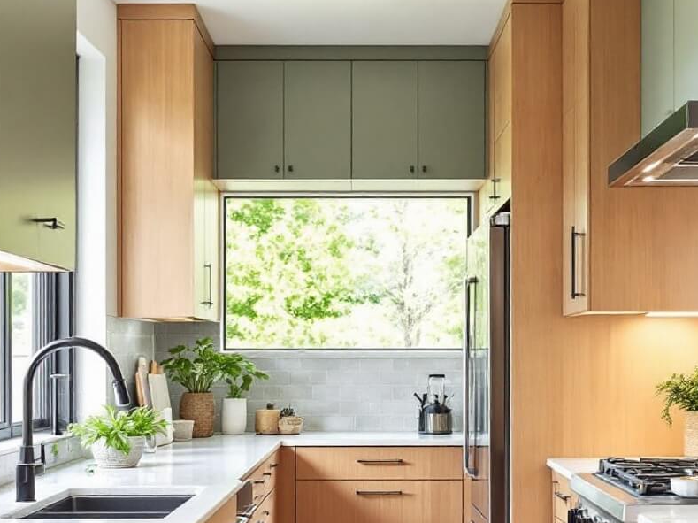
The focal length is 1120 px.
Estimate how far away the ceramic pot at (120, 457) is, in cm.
359.8
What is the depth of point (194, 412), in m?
5.254
